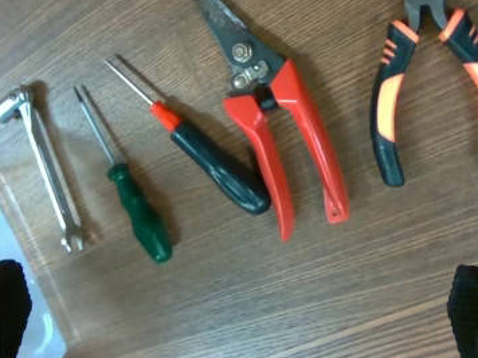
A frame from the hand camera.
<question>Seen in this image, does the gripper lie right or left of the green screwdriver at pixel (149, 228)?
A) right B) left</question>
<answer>A</answer>
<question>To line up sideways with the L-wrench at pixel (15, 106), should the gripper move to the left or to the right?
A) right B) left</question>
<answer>B</answer>
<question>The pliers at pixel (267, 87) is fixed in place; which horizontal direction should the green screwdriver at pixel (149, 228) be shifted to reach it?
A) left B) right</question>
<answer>B</answer>
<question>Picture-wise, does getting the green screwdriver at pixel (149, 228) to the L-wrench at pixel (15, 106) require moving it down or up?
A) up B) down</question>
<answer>A</answer>
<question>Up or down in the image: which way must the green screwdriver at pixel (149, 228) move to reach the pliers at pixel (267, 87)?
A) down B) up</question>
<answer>B</answer>
